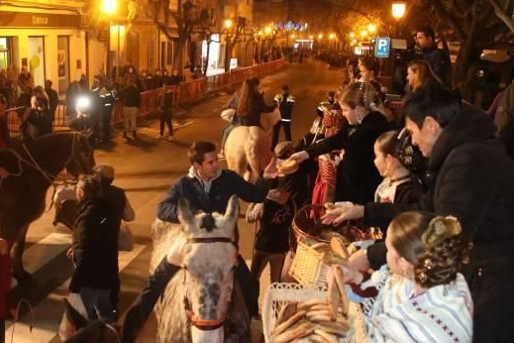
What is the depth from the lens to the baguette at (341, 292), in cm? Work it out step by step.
Edge pixels: (336, 265), (342, 313)
Physical size parallel to the image plane: about 34.1 cm
Apparent size = sqrt((342 - 336)^2 + (313 - 265)^2) = 48 px
Focal length: about 530 px
Distance = focal length * physical size / apparent size = 530 * 34.1 / 48 = 376.5 cm
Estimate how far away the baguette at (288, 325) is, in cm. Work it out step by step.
Edge pixels: (273, 331), (301, 331)
Physical size parallel to the image plane: about 21.1 cm
Apparent size = 301 - 273 = 28 px
Distance = focal length * physical size / apparent size = 530 * 21.1 / 28 = 399.4 cm
